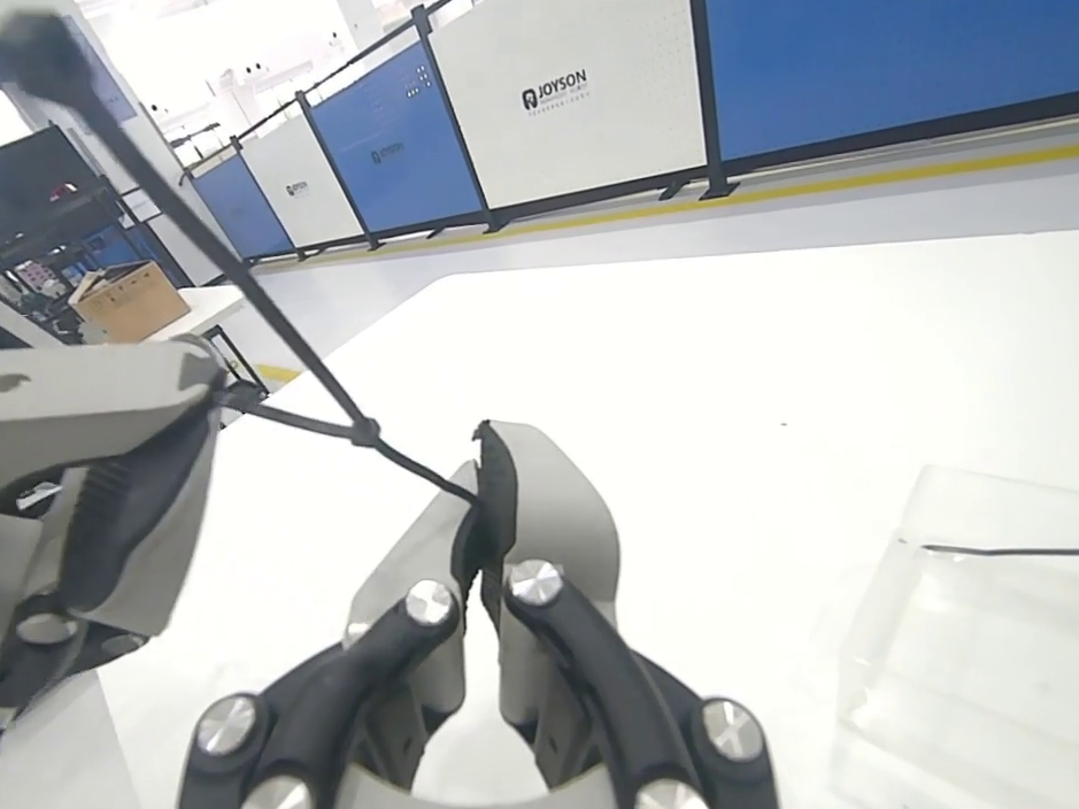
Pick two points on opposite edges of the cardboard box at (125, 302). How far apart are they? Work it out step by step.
True span ~ 22.6 cm
Endpoints: (96, 324), (164, 273)
Span in the image = sqrt((164 - 96)**2 + (324 - 273)**2) = 85 px
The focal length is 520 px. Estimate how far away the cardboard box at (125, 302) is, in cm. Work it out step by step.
Distance from the camera = focal length * true span / span in the image = 520 * 22.6 / 85 = 138.3 cm
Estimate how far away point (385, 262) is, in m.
3.29
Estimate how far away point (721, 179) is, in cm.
220.4
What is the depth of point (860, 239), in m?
1.56
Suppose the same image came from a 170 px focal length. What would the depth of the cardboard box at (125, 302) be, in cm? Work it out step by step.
Distance from the camera = focal length * true span / span in the image = 170 * 22.6 / 85 = 45.2 cm
